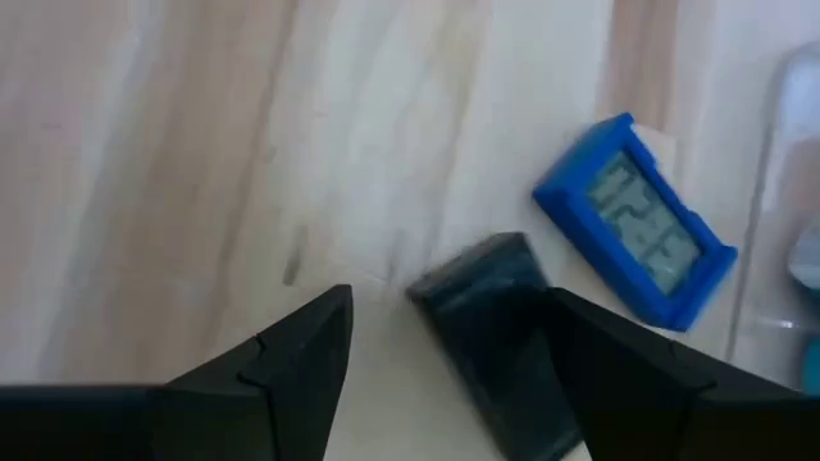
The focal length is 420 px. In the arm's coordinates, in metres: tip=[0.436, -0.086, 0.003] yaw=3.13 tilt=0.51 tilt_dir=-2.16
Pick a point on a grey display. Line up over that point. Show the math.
Grey display: at (636, 254)
Where the gripper would land: (451, 303)
Offset right in the image ≈ 0.061 m
Offset up in the image ≈ 0.014 m
Image right, in the arm's axes = (cos(yaw), sin(yaw)) = (cos(3.13), sin(3.13)) = (-1.000, 0.012)
Image up, in the arm's axes = (-sin(yaw), cos(yaw)) = (-0.012, -1.000)
Move = offset right × image right + offset up × image up = 0.061 × (-1.000, 0.012) + 0.014 × (-0.012, -1.000) = (-0.061, -0.013) m
Target = tip + move = (0.436, -0.086) + (-0.061, -0.013) = (0.375, -0.099) m
Distance to move = √((-0.061)² + (-0.013)²) = 0.062 m
Lined up before moving (within 0.02 m)? 0.062 ≥ 0.02, so no
